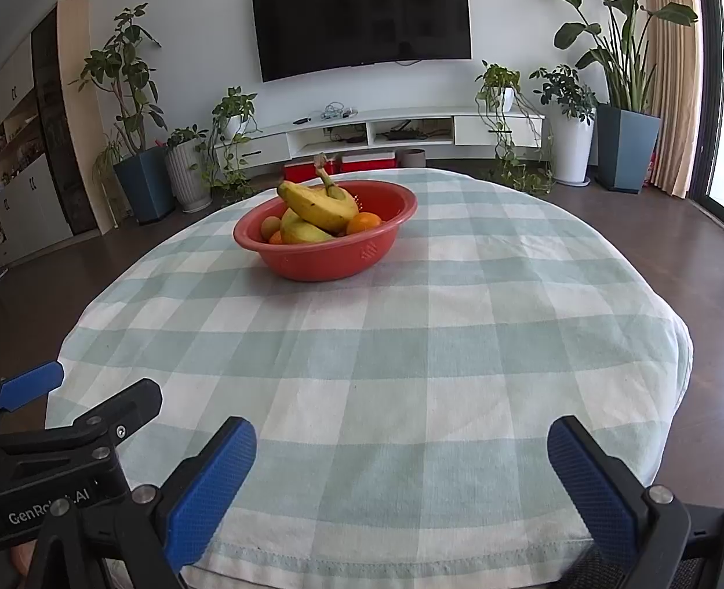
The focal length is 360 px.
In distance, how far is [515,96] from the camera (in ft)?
5.517

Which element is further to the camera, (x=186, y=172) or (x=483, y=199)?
(x=186, y=172)

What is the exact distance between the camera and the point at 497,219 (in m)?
0.429

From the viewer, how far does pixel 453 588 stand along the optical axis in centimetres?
11.2

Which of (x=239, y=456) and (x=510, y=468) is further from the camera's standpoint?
(x=510, y=468)

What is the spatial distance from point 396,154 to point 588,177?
1.273 metres

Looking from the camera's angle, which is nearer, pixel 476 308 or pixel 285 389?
pixel 285 389

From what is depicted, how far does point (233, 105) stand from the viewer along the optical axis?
6.415 ft

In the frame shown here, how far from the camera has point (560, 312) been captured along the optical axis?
0.263 metres

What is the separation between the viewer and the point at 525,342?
0.804 feet

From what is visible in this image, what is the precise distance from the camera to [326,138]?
2.253 metres

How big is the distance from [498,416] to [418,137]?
2.128 m

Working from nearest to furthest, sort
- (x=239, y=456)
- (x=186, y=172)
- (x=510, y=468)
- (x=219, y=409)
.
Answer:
(x=239, y=456) < (x=510, y=468) < (x=219, y=409) < (x=186, y=172)

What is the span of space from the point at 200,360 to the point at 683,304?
4.756ft

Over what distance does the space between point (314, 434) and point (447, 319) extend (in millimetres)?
140

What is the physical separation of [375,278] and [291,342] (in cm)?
10.5

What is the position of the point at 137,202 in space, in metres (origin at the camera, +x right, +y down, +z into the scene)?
(-1.724, -0.713, 2.255)

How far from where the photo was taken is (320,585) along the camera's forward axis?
12.5 cm

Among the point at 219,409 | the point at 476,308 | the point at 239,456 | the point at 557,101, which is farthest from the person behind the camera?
the point at 557,101

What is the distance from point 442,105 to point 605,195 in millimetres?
1181

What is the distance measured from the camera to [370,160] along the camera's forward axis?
84.08 inches

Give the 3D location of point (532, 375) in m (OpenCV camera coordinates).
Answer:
(0.116, 0.055, 0.219)

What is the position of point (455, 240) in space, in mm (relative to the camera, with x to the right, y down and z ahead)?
(105, -62, 392)
